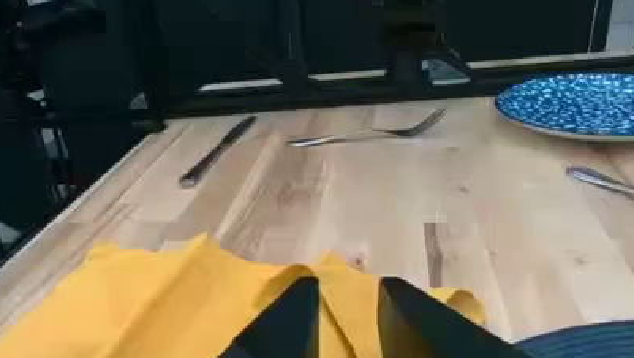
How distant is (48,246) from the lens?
449mm

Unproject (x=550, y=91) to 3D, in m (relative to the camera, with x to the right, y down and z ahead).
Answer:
(0.285, -0.106, 0.636)

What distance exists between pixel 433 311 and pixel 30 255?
451mm

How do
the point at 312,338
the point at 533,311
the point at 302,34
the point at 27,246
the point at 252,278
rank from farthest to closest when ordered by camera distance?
1. the point at 302,34
2. the point at 27,246
3. the point at 252,278
4. the point at 533,311
5. the point at 312,338

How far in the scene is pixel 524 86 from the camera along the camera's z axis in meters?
0.649

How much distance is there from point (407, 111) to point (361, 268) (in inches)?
13.82

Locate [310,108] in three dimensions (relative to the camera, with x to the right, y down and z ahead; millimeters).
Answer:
(-10, -99, 731)

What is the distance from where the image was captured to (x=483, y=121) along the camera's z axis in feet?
2.019

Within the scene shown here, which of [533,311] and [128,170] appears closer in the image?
[533,311]

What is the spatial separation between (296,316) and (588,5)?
5.436 ft

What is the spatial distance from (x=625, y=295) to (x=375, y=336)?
0.166 metres

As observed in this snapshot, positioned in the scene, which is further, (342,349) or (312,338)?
(342,349)

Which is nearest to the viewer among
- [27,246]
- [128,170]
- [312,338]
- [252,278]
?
[312,338]

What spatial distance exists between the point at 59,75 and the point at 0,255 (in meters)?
0.475

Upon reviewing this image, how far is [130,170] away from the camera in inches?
23.39

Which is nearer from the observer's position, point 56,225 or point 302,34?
point 56,225

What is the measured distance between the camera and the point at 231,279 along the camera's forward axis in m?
0.366

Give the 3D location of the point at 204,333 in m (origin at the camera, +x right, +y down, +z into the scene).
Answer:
(-0.072, 0.099, 0.318)

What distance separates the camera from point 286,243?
413 millimetres

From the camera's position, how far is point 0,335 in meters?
0.342

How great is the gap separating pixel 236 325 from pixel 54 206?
0.317 metres

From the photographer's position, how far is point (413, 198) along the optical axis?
459 mm

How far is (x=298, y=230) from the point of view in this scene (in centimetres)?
42.9
